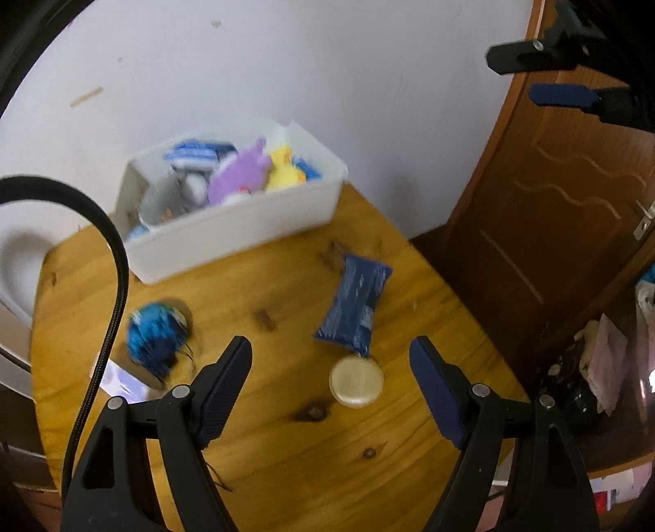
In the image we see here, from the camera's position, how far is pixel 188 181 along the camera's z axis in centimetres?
26.1

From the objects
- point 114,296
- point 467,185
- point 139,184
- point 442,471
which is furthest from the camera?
point 467,185

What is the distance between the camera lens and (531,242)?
0.79 m

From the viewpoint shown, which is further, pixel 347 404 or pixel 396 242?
pixel 396 242

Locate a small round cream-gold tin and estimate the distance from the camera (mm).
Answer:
(356, 382), 208 mm

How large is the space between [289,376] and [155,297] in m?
0.18

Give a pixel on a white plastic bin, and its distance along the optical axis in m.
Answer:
(229, 228), 0.252 m

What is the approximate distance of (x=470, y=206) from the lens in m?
1.01

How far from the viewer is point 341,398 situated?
7.96 inches

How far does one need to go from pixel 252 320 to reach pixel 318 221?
149mm

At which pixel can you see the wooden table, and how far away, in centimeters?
(286, 470), 16.4 centimeters

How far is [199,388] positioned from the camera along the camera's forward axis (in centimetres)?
6.6

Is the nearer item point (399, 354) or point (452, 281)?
point (399, 354)

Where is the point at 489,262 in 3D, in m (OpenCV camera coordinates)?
(0.780, -0.060, 1.034)

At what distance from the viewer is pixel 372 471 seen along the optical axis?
0.17 m

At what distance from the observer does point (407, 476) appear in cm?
16.8

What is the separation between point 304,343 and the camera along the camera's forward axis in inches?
9.20

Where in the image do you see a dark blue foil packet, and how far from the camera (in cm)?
(355, 308), 23.5 cm

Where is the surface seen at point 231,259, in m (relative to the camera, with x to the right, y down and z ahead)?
(-0.114, -0.018, 0.278)

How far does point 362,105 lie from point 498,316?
3.731ft

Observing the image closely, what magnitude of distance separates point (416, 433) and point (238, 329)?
20.3cm
